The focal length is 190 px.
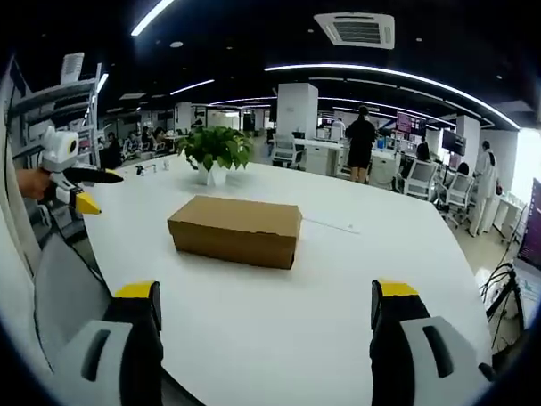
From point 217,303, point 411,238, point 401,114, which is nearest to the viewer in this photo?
point 217,303

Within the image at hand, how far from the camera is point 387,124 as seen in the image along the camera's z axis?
4918mm

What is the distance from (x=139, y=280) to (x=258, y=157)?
4.732m

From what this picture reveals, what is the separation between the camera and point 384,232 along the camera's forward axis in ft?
1.765

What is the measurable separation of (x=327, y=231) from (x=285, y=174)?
0.649 m

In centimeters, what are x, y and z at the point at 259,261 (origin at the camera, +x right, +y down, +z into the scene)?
(-2.3, 12.8, 39.9)

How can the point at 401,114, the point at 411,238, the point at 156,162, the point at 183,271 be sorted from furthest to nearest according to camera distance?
1. the point at 401,114
2. the point at 156,162
3. the point at 411,238
4. the point at 183,271

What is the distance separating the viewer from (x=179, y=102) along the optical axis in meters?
5.064

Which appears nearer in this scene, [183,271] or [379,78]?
[183,271]

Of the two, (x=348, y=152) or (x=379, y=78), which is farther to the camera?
(x=379, y=78)

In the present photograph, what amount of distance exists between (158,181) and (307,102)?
206.29 inches

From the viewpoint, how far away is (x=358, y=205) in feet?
2.428

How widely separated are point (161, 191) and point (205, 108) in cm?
563.4

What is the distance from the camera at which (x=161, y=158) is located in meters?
1.552

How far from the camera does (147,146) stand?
16.241 ft

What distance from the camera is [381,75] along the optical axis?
3216mm

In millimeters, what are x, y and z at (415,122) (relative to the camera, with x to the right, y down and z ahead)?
(2499, -1368, 2277)

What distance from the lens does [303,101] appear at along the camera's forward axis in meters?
4.991

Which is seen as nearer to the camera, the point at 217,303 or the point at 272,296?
the point at 217,303

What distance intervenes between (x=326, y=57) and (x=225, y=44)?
6.670 feet

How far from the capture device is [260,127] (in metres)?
5.600

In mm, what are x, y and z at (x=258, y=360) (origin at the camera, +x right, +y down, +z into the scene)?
(-15, 230, 202)

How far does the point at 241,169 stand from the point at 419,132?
3123 mm
